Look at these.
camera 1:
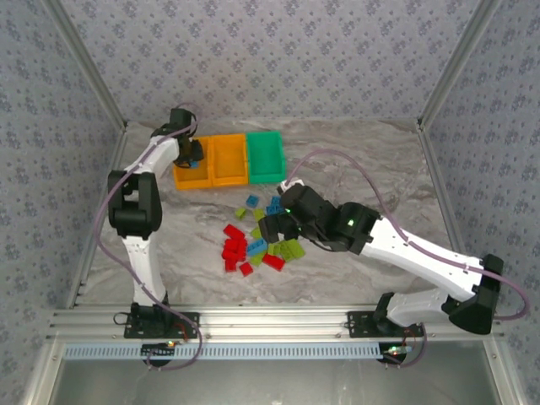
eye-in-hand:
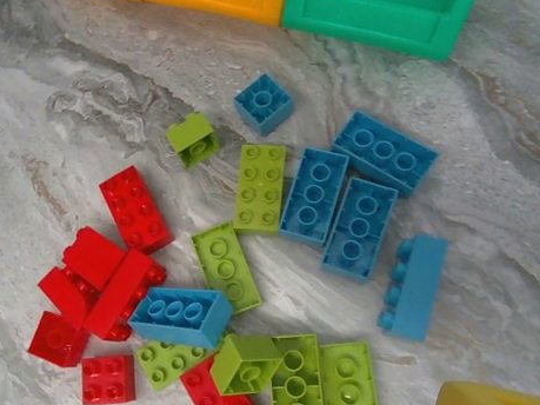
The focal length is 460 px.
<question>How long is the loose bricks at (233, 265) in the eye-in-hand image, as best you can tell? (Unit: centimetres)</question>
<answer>6.4 cm</answer>
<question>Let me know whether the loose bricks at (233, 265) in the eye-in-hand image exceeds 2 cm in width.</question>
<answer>yes</answer>
